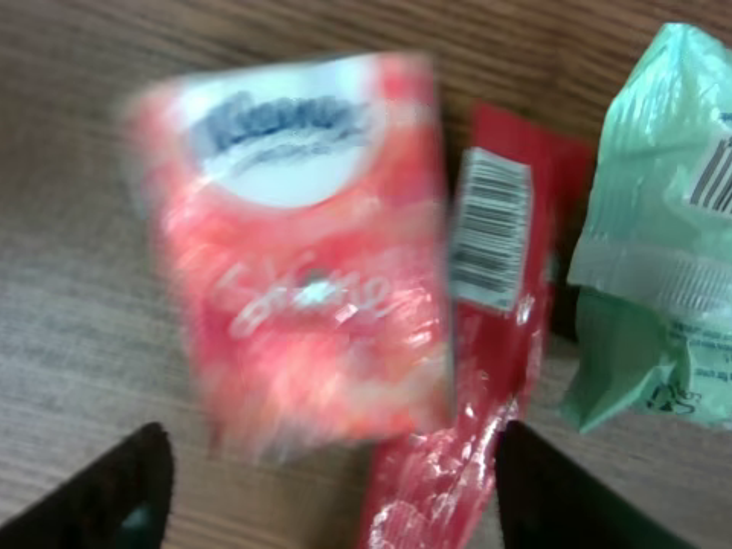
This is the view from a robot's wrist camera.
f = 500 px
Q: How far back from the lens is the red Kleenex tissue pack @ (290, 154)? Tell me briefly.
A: Looks like 9.0 centimetres.
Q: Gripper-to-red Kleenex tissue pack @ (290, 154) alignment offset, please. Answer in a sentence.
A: That's 0.8 centimetres to the left and 5.2 centimetres up.
